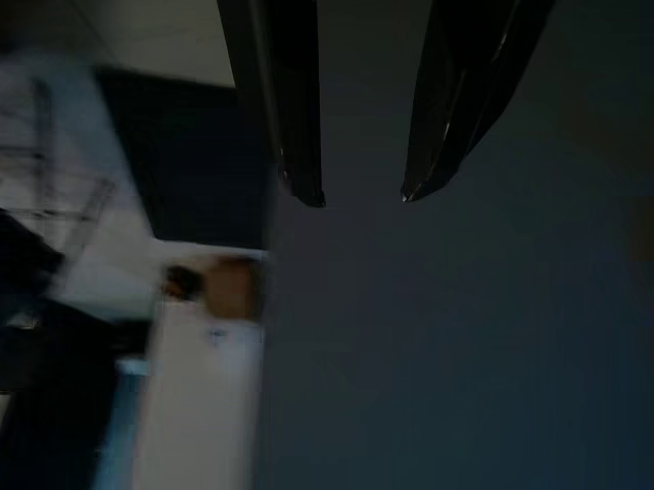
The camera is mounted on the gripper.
**How far is the point at (x=260, y=100) from me, looking through this camera in m? No need to be exact.**
0.07 m

**If I'm looking through this camera, how far away is the point at (x=379, y=258) in m? No need to be exact.**
0.29 m

**i need the depth for the point at (x=286, y=87)
Report lengths in m. No need to be exact.**
0.07 m

**Is the point at (x=56, y=65) less than 2 m away from where the picture was taken?**
Yes

**How far back from the lens is the point at (x=231, y=54) in m? No need to be exact.**
0.07 m

